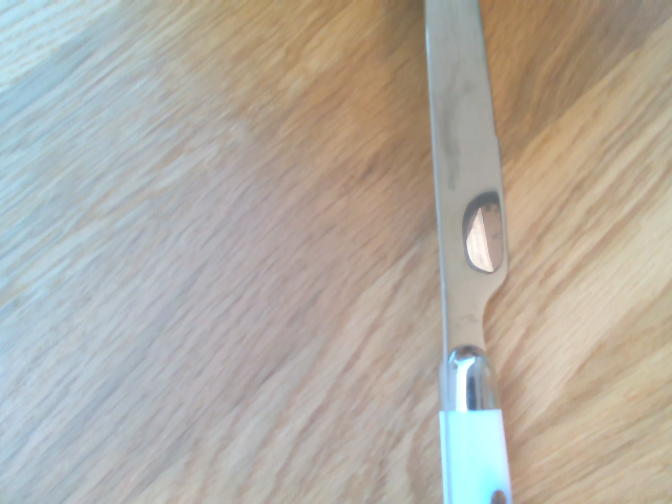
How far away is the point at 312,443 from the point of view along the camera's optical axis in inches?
5.70

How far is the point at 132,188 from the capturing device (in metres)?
0.15

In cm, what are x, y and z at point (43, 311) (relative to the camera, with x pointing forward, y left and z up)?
(14.8, 6.8, -1.5)

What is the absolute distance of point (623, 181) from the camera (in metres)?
0.16

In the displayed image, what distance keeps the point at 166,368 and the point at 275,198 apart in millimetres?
47

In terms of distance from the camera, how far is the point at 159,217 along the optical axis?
15.3 cm

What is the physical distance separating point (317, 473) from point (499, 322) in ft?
0.18

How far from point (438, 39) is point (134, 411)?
11.6 centimetres

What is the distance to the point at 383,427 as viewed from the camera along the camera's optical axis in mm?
146

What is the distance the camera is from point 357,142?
0.16 m

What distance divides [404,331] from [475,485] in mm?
37

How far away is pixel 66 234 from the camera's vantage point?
151 millimetres

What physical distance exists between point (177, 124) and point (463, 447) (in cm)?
10.2

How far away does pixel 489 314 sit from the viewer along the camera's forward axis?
0.498ft

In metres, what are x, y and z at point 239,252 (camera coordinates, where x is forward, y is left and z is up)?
(0.152, 0.023, -0.001)

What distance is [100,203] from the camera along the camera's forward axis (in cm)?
15.3

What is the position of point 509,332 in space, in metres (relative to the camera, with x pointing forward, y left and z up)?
(0.151, -0.041, -0.020)

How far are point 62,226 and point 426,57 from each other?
9.8 centimetres
